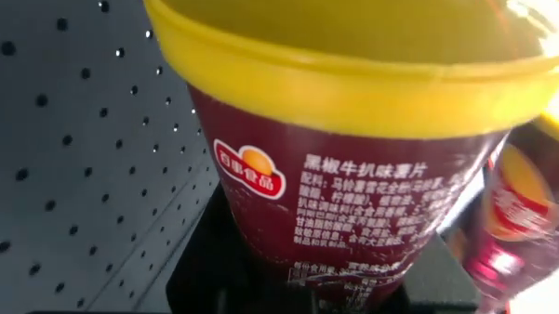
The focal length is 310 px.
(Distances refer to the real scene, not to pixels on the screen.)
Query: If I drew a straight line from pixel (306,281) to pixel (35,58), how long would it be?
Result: 13.8 centimeters.
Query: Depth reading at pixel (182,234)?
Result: 27.6 centimeters.
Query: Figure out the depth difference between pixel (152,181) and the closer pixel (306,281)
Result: 14.9 centimeters.
